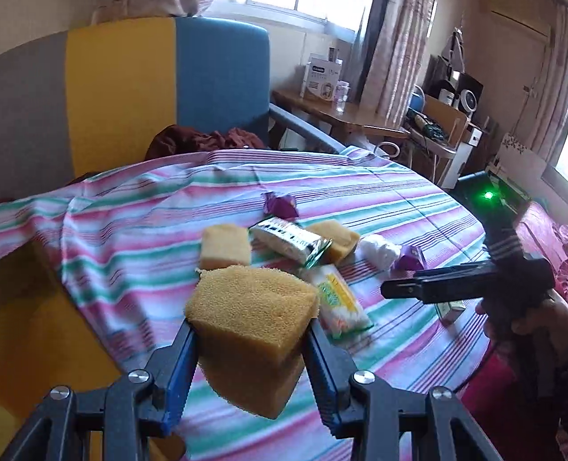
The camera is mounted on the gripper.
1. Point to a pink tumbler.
Not in this picture.
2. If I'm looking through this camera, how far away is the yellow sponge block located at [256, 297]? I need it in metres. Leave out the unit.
0.110
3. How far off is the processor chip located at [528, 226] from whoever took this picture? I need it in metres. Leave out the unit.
Not visible.
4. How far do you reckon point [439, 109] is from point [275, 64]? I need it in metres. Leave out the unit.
1.420
